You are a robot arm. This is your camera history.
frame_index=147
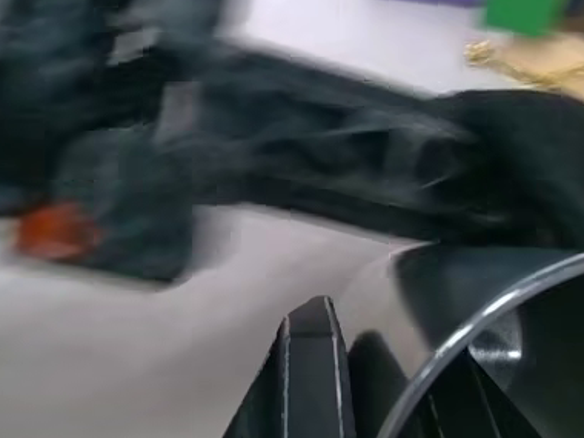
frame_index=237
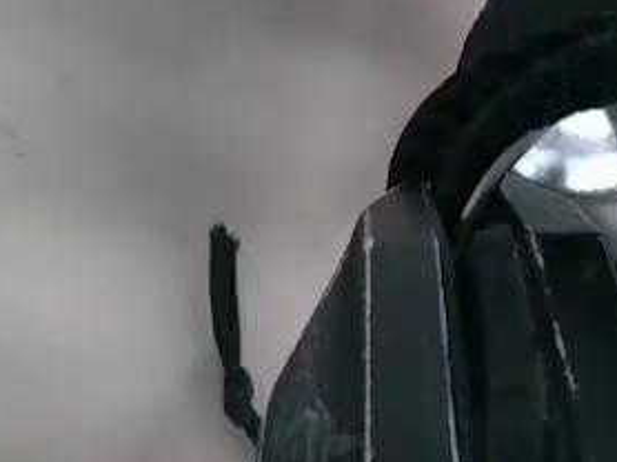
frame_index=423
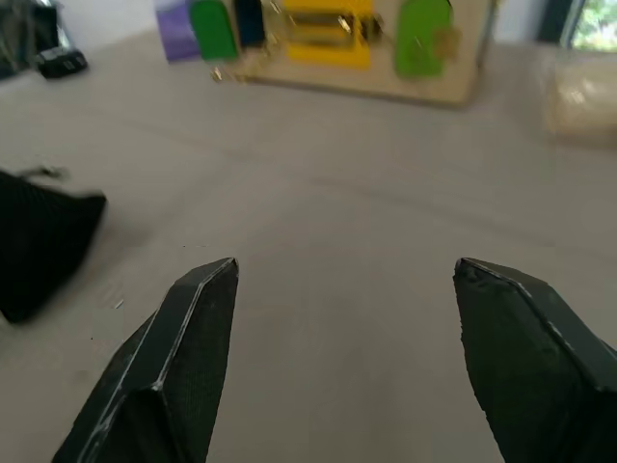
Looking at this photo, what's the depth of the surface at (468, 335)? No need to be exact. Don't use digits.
Four inches.
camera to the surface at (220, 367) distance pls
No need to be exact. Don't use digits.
Three inches.
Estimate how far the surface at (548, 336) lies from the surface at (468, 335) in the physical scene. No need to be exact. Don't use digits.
One inch.
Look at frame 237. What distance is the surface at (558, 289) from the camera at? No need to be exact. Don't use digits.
Three inches.
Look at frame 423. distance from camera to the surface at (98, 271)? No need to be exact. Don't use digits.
Ten inches.
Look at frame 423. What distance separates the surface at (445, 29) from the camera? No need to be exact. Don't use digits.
Thirteen inches.
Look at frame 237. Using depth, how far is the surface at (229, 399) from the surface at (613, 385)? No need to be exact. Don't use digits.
Three inches.
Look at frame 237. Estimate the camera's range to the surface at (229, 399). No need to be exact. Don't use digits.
Five inches.
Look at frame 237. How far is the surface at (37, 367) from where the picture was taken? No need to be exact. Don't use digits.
Five inches.
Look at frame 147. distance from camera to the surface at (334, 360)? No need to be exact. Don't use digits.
Three inches.
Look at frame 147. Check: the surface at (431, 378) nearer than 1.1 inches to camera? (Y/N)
N.
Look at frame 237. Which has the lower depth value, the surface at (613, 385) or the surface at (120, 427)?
The surface at (613, 385).
